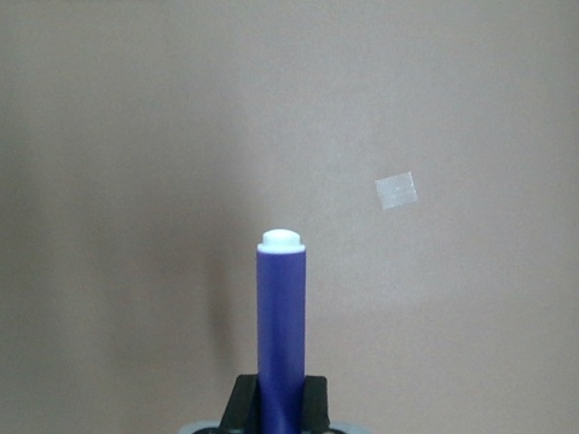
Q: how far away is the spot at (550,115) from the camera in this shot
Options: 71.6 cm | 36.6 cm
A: 36.6 cm
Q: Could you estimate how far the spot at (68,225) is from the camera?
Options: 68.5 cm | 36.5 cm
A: 36.5 cm
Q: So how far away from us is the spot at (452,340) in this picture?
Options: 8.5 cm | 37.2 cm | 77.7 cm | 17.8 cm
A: 37.2 cm
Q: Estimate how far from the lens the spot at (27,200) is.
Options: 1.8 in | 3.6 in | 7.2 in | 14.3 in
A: 14.3 in
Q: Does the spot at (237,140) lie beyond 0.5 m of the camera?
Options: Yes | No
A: No
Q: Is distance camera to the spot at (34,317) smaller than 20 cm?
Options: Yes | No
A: No
